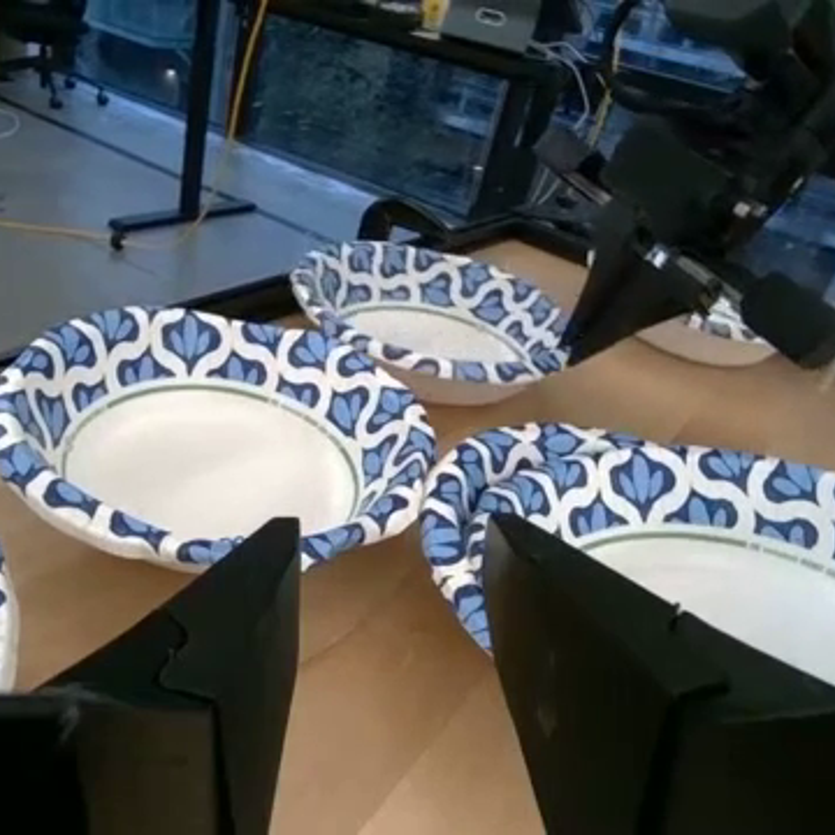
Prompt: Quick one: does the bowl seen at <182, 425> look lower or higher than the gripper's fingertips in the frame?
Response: Higher

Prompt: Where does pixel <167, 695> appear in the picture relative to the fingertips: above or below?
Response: Below

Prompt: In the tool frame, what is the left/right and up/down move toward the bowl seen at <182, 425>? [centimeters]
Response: Left 8.0 cm, down 6.8 cm

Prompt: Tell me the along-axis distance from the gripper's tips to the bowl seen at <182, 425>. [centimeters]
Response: 24.3 cm

